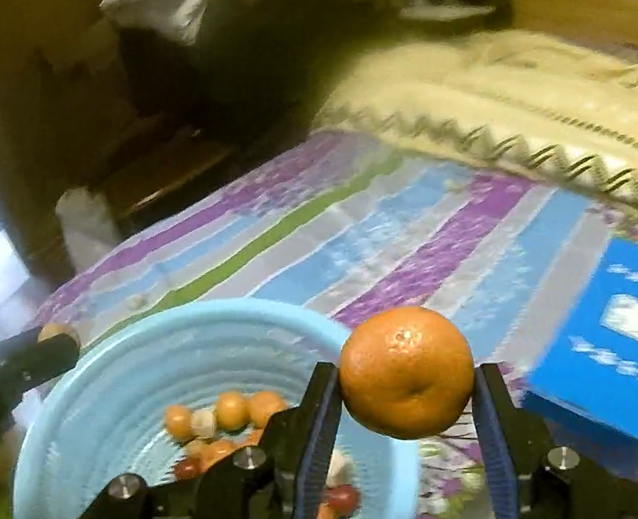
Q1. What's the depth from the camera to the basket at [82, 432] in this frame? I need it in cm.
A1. 35.4 cm or so.

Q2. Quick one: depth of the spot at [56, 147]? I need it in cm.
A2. The camera is 122.4 cm from the spot at [56, 147].

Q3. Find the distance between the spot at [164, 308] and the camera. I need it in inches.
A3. Close to 23.0 in.

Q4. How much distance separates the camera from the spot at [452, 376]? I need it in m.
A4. The camera is 0.106 m from the spot at [452, 376].

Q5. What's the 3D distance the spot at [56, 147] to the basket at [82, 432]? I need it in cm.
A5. About 122.6 cm apart.

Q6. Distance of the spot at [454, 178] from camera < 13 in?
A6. no

